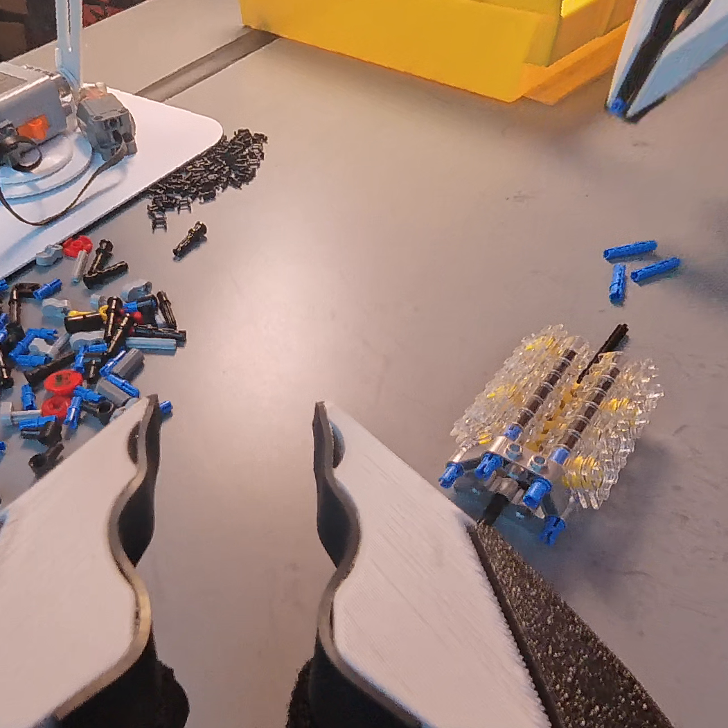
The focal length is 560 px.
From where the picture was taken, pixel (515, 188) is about 366 millimeters away.
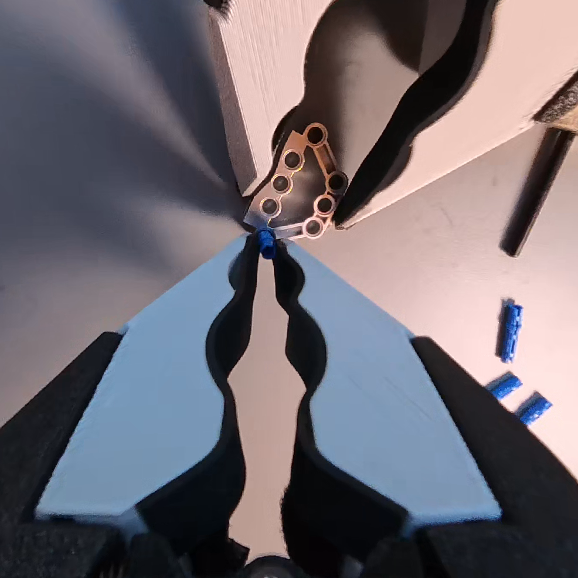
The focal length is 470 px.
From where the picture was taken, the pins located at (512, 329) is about 183 millimeters away.
